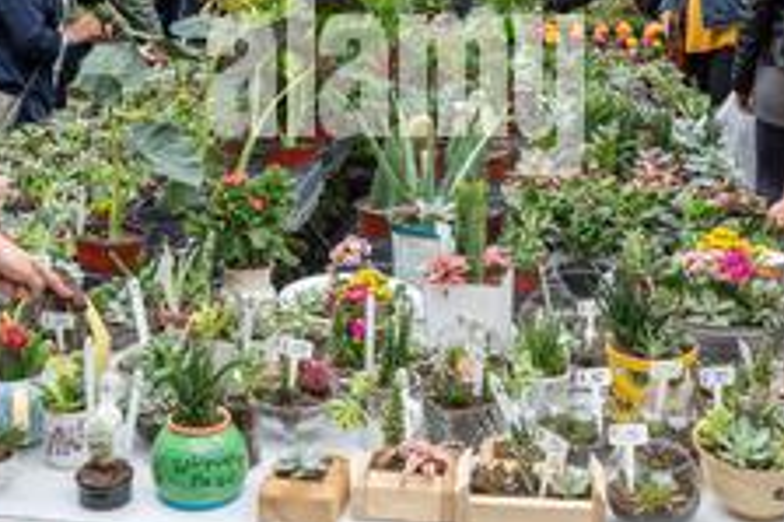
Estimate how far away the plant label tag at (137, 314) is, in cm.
240.6
